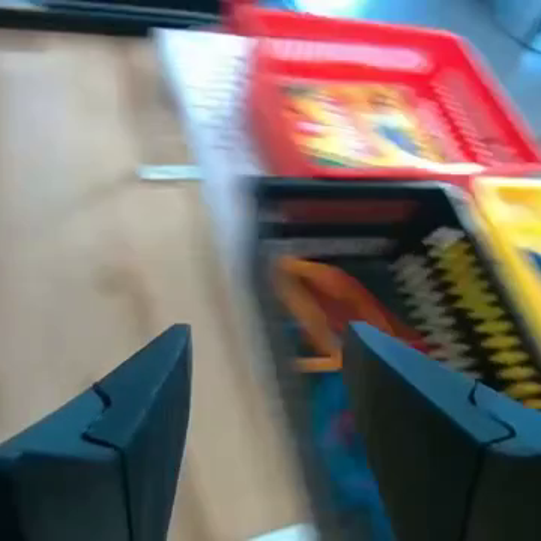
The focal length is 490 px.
Operator: What's the approach-axis offset to the black basket at (385, 301) from the fingertips? Answer in a sentence.
Robot: For the fingertips to be even with the black basket at (385, 301), the arm must advance 12 cm.
Operator: What is the lateral distance, with direction, from the gripper tips to the black basket at (385, 301)? Answer in a sentence.
Robot: The horizontal offset in the image from the tool tip to the black basket at (385, 301) is 6 cm to the right.
